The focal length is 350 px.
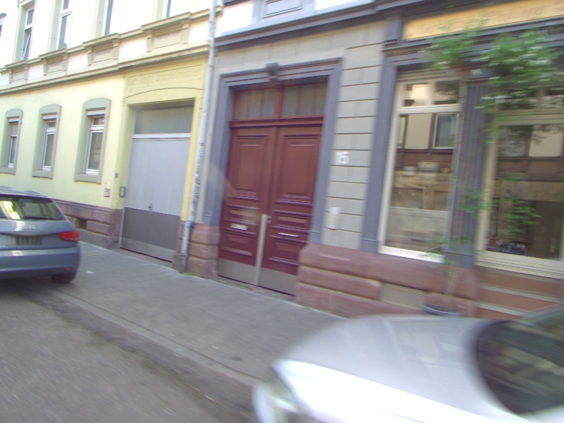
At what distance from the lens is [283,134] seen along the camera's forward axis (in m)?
6.51

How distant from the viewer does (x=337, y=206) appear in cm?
550

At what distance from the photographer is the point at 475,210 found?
14.5 feet

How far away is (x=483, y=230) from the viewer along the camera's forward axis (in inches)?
198

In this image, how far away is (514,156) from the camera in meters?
8.22

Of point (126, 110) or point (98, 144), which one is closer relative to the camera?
point (126, 110)

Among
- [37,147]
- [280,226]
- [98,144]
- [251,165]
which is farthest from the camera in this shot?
[37,147]

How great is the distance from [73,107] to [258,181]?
7.01m

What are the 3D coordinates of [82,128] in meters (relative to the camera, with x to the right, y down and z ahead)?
(-5.54, -2.21, 9.91)

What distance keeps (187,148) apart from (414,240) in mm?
5139

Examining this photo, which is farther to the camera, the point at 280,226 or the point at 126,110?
the point at 126,110

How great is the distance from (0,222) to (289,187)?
4196 mm

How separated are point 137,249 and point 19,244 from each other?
3.86m

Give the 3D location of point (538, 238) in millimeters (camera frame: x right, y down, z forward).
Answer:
(6079, 623, 8078)

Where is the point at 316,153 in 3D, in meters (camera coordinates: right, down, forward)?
(0.61, -0.97, 6.07)

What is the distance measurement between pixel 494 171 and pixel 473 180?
0.86 m

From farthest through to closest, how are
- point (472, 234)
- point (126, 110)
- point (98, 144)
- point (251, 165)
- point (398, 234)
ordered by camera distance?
point (98, 144)
point (126, 110)
point (251, 165)
point (398, 234)
point (472, 234)

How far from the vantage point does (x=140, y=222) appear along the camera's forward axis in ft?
28.2

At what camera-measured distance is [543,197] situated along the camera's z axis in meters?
8.07

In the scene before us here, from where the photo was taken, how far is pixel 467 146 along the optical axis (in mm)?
4597

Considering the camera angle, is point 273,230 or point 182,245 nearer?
point 273,230

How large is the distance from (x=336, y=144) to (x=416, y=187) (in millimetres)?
1470

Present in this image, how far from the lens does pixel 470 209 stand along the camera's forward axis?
14.5 ft
